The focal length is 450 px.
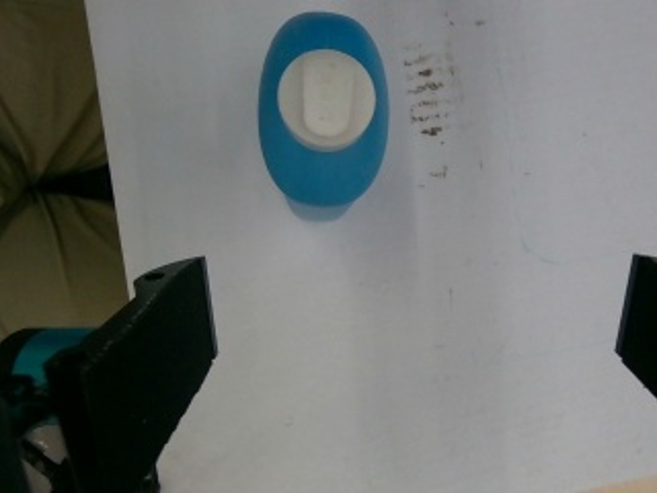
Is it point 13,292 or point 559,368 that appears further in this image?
point 13,292

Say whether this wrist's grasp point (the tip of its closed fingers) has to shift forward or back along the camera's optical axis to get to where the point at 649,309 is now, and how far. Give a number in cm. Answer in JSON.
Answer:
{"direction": "back", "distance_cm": 2.7}

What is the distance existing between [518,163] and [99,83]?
1.045 feet

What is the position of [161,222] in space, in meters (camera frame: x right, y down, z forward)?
(-0.120, -0.017, 0.335)

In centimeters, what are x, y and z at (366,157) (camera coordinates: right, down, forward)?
(1.5, -3.5, 17.3)

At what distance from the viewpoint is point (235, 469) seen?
1.122ft

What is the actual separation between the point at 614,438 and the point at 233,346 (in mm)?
326

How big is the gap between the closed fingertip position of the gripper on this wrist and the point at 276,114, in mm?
83

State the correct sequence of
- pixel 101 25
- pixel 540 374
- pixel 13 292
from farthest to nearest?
pixel 13 292 > pixel 540 374 > pixel 101 25

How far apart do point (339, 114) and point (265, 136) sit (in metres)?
0.042

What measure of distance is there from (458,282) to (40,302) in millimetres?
387

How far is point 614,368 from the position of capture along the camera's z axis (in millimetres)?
355

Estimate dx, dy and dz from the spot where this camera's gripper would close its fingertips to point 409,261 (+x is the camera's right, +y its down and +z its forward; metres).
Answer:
(0.045, 0.006, 0.233)

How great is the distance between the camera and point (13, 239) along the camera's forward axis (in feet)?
1.467

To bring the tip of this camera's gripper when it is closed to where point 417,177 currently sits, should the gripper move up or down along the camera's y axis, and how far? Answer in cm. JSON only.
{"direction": "up", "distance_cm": 6.0}

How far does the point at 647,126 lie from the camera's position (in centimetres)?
34.9

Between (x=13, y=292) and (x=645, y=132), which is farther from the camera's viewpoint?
(x=13, y=292)

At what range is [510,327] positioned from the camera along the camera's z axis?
0.349 metres

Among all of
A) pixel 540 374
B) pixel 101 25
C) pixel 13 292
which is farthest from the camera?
pixel 13 292

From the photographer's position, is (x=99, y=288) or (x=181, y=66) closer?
(x=181, y=66)

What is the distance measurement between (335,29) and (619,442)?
395mm

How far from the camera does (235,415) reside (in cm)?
34.1

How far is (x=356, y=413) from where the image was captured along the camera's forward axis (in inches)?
13.59

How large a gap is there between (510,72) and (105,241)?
0.412 m

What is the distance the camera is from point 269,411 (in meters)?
0.342

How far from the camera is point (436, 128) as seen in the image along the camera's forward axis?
1.120ft

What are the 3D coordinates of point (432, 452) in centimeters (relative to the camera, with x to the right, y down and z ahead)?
(8.3, 16.4, 34.9)
